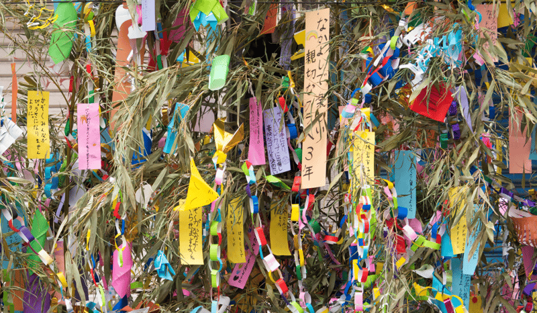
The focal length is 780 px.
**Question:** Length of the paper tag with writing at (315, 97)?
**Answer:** around 0.4 m

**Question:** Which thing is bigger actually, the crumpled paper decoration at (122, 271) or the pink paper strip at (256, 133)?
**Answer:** the pink paper strip

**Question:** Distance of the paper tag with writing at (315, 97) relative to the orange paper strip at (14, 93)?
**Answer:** around 0.7 m

